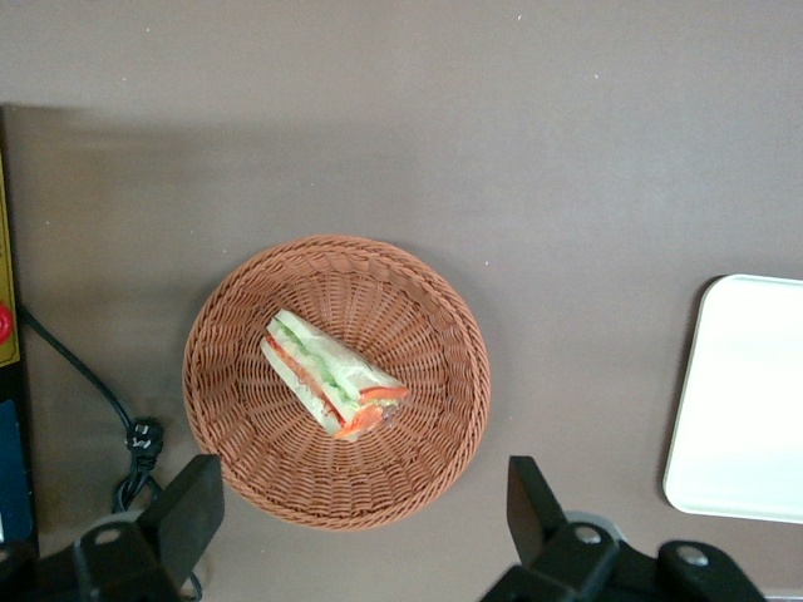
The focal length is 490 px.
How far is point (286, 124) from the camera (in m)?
0.476
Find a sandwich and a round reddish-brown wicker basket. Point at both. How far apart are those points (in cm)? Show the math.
Sandwich: at (329, 378), depth ≈ 41.5 cm
Round reddish-brown wicker basket: at (240, 465), depth ≈ 48.9 cm
Offset in the image plane ≈ 14.2 cm
Depth offset = 48.9 − 41.5 = 7.4 cm
Total distance = √(offset in the image plane² + depth offset²) = √(14.2² + 7.4²) = 16.0 cm
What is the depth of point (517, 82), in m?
0.469
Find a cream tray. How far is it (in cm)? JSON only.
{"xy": [747, 401], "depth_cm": 51.4}
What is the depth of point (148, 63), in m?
0.468
